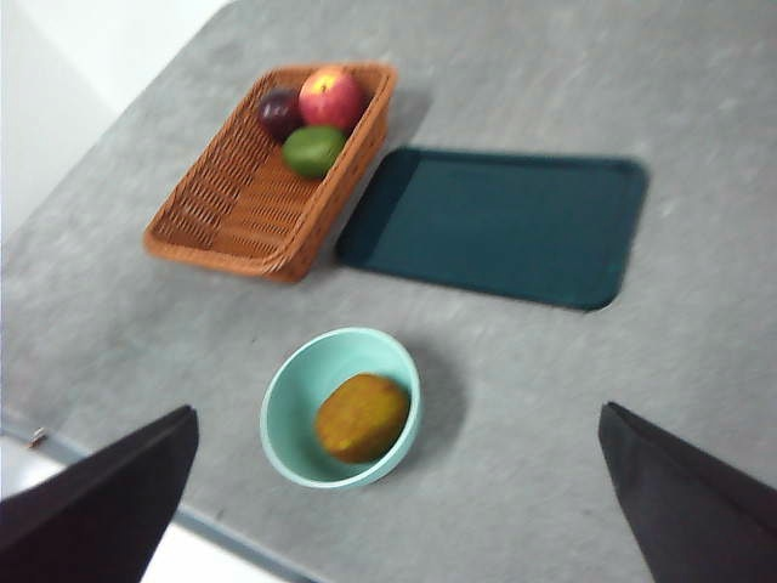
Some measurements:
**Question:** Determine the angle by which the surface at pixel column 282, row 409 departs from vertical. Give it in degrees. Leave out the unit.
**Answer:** 22

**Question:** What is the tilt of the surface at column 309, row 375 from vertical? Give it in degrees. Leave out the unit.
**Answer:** 21

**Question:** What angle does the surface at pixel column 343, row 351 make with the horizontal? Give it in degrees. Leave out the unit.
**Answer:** 70

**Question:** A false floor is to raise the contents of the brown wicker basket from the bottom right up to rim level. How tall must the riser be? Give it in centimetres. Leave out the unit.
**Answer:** 5

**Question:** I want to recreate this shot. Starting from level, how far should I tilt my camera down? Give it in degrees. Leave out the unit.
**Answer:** 51

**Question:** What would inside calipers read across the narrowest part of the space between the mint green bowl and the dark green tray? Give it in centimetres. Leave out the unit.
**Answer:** 9

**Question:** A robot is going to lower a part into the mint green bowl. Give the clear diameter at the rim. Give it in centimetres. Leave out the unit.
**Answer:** 11

